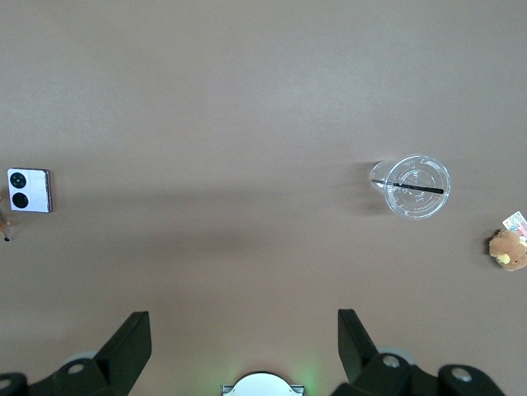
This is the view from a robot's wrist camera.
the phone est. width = 81 millimetres
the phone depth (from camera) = 620 millimetres
